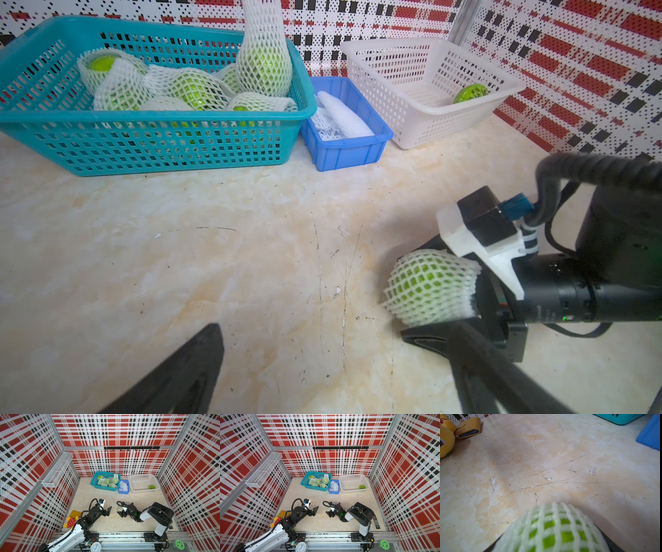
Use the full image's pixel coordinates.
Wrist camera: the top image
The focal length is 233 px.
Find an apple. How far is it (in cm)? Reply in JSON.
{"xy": [426, 287], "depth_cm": 22.9}
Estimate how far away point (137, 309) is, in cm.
22.8
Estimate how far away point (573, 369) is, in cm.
26.0
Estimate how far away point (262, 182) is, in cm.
35.1
